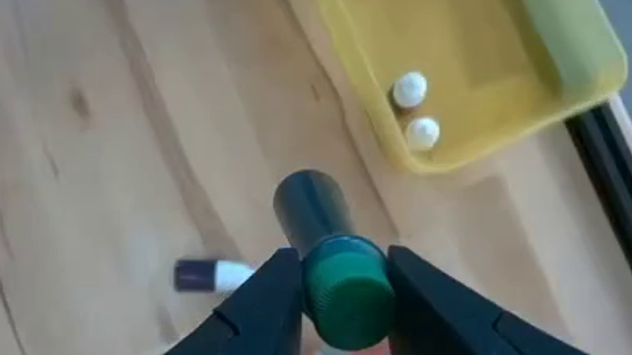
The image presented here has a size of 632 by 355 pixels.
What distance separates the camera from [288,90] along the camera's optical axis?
0.320 metres

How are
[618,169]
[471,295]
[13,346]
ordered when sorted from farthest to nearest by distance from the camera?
[618,169], [13,346], [471,295]

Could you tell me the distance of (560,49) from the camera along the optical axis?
303mm

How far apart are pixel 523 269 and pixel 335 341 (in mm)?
258

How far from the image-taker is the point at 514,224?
32.1 centimetres

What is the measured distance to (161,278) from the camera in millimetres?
302

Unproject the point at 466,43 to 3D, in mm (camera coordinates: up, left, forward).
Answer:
(85, -95, 329)

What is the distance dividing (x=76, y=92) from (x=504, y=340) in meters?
0.306

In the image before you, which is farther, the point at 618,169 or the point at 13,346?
the point at 618,169

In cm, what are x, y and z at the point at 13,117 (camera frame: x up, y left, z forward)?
(3.6, 18.3, 30.6)

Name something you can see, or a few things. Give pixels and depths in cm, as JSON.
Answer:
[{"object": "green cap", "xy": [345, 294], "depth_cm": 9.2}]

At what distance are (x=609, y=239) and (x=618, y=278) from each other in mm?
25

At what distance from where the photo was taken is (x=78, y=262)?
299mm

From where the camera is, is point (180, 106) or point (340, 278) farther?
point (180, 106)

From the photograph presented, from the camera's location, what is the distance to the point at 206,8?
0.322m

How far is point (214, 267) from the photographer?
0.953ft

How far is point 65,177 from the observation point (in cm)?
30.4

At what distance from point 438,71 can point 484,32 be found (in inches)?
1.55
